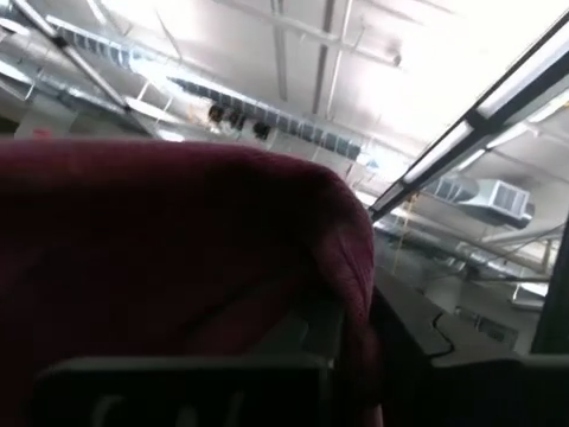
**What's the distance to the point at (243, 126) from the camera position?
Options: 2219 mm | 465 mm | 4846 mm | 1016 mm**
4846 mm

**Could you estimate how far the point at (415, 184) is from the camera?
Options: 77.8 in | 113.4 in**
113.4 in

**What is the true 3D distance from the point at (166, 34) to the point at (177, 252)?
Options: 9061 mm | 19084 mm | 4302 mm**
4302 mm

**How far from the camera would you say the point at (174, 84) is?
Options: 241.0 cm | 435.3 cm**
435.3 cm

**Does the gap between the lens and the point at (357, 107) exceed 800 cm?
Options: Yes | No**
No

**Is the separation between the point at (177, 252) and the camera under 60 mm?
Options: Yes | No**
No

